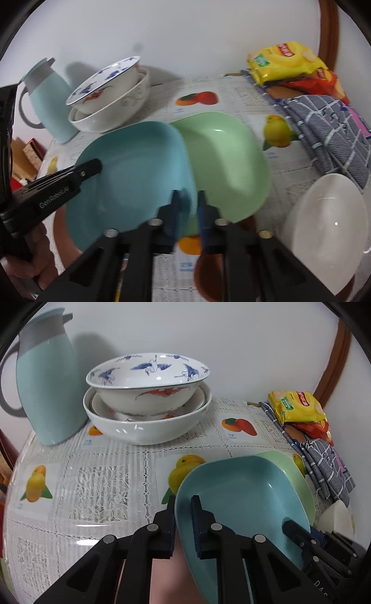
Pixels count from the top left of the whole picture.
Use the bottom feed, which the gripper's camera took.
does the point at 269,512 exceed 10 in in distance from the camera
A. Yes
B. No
B
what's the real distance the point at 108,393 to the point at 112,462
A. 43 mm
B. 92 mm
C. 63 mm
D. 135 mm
B
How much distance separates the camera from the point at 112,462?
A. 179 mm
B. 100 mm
A
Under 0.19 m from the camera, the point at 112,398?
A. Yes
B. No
A
